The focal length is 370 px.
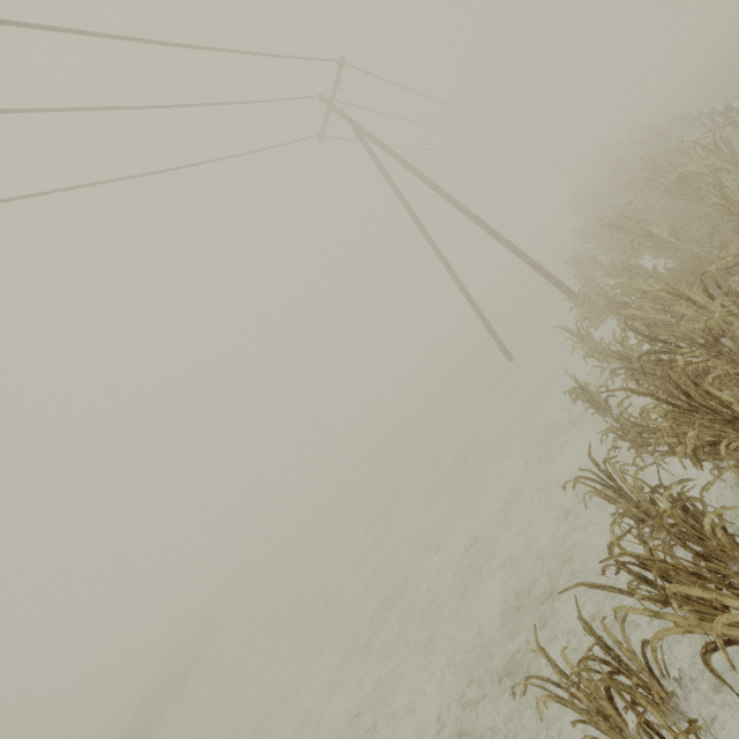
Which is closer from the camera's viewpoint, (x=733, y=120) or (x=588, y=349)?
(x=588, y=349)

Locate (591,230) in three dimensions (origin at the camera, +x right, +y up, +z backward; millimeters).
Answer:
(10170, 6366, -16906)

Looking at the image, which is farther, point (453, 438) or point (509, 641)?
point (453, 438)

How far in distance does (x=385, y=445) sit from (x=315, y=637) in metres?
21.0

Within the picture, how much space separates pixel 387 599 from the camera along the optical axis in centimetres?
1090

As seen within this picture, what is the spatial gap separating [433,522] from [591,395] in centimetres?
705

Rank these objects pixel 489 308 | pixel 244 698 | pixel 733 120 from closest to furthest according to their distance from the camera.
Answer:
pixel 733 120 < pixel 244 698 < pixel 489 308

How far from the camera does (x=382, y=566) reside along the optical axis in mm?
13070

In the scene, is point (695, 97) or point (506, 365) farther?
point (695, 97)

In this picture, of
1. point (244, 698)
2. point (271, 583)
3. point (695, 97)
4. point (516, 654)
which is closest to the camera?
point (516, 654)

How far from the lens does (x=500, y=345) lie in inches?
626

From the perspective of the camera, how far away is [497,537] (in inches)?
334

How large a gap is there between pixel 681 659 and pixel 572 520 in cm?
294

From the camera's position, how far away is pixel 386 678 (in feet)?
26.7

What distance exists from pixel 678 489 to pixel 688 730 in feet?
13.6

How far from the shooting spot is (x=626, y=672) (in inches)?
127

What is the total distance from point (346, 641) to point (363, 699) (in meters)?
3.01

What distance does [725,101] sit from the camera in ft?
51.0

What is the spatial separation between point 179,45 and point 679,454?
35.9ft
